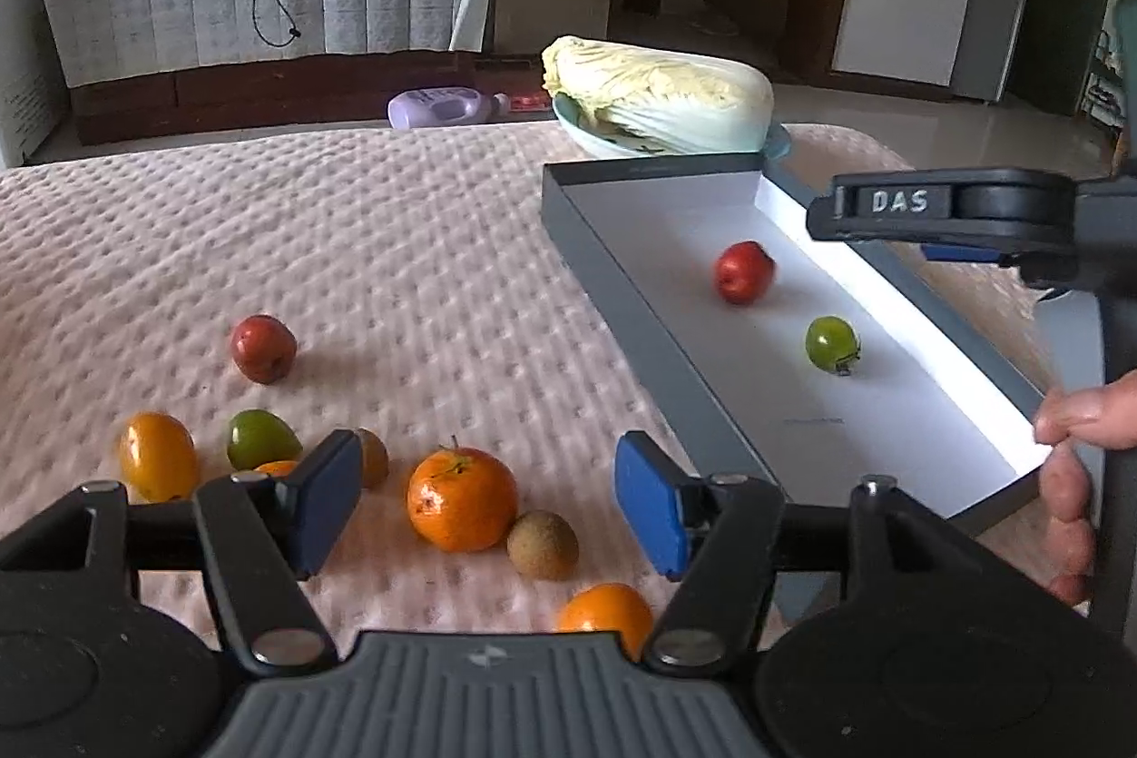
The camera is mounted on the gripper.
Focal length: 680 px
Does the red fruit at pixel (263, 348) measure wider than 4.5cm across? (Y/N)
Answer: N
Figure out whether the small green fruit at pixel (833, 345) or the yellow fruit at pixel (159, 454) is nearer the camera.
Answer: The yellow fruit is the nearer one.
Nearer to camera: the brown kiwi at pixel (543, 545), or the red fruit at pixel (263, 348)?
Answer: Looks like the brown kiwi.
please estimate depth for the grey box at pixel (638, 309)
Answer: Maybe 31.0cm.
